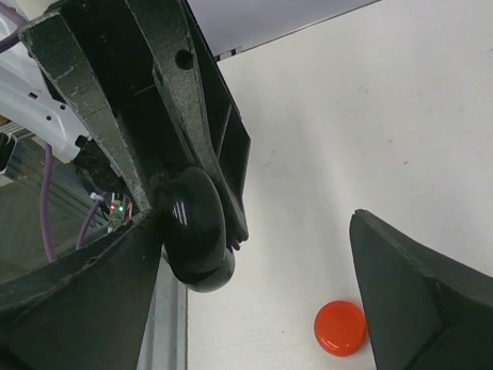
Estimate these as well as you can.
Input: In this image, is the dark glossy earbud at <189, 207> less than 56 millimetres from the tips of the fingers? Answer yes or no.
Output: yes
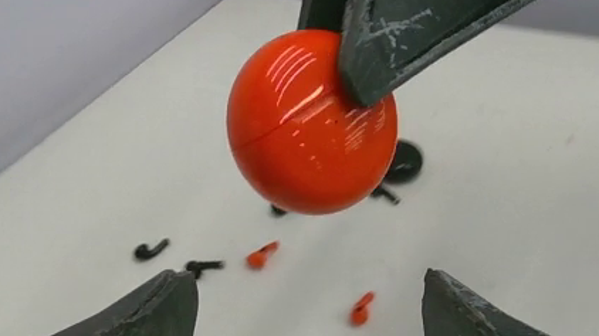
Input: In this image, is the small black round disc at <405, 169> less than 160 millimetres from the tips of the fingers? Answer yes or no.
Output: no
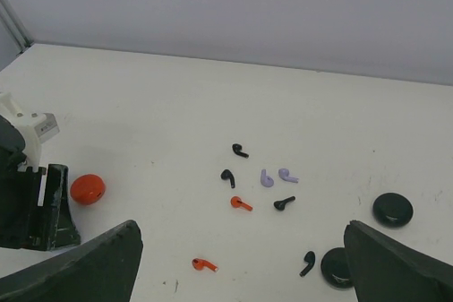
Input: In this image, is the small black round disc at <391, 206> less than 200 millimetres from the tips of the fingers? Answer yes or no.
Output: no
